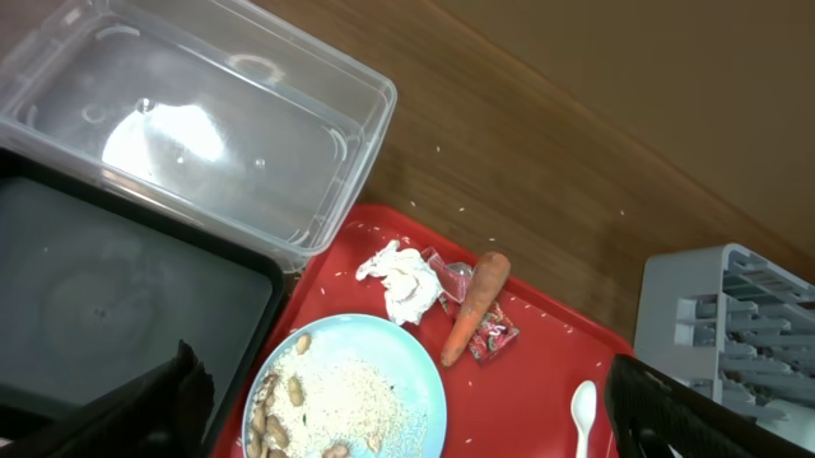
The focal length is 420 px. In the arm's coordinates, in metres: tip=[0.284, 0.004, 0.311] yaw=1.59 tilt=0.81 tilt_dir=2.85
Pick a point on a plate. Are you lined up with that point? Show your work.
Plate: at (395, 351)
Where the gripper would land if lowered straight down: (300, 362)
Gap right in the image ≈ 0.090 m
Gap up in the image ≈ 0.012 m
Image right, in the arm's axes = (cos(yaw), sin(yaw)) = (cos(1.59), sin(1.59)) = (-0.019, 1.000)
Image up, in the arm's axes = (-sin(yaw), cos(yaw)) = (-1.000, -0.019)
Move = gap right × image right + gap up × image up = 0.090 × (-0.019, 1.000) + 0.012 × (-1.000, -0.019) = (-0.014, 0.090) m
New position = tip + move = (0.284, 0.004) + (-0.014, 0.090) = (0.270, 0.094) m
Distance to move = √((-0.014)² + 0.090²) = 0.091 m
Lined up (within 0.02 m)? 0.091 ≥ 0.02, so no
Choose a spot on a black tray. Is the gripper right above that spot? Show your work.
Black tray: at (116, 305)
Where the gripper would land if lowered straight down: (300, 362)
Gap right in the image ≈ -0.159 m
Gap up in the image ≈ 0.044 m
Image right, in the arm's axes = (cos(yaw), sin(yaw)) = (cos(1.59), sin(1.59)) = (-0.019, 1.000)
Image up, in the arm's axes = (-sin(yaw), cos(yaw)) = (-1.000, -0.019)
Move = gap right × image right + gap up × image up = -0.159 × (-0.019, 1.000) + 0.044 × (-1.000, -0.019) = (-0.041, -0.160) m
New position = tip + move = (0.284, 0.004) + (-0.041, -0.160) = (0.243, -0.156) m
Distance to move = √((-0.041)² + (-0.160)²) = 0.165 m
Lined up (within 0.02 m)? 0.165 ≥ 0.02, so no
